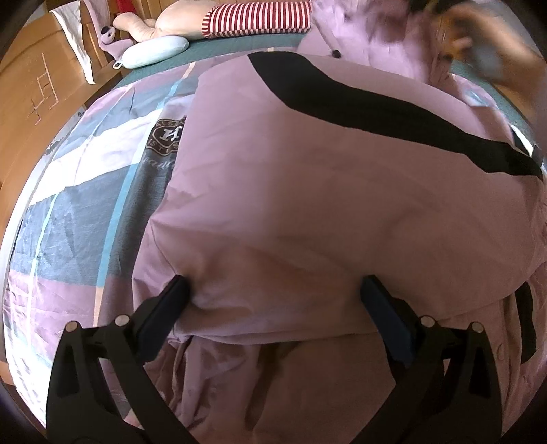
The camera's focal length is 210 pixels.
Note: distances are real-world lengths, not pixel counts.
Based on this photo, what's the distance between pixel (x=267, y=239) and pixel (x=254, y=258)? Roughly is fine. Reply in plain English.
I get 1 cm.
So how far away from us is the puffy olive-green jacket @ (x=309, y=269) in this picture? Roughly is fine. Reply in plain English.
The camera can't see the puffy olive-green jacket from here.
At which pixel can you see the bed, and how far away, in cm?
(x=222, y=51), 48 cm
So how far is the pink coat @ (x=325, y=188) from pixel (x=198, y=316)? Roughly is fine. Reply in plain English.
The distance is about 10 cm.
